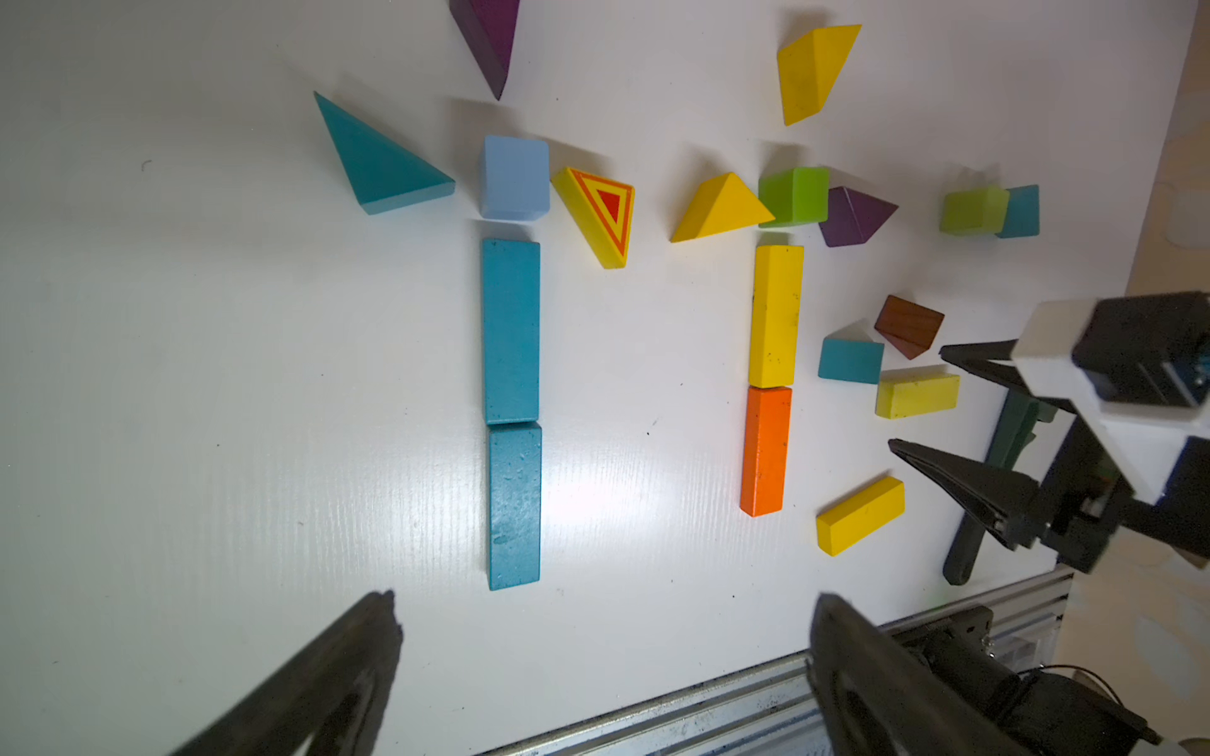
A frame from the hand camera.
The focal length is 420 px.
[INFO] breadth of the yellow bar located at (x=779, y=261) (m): 0.033
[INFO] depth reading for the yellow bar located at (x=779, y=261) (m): 0.280
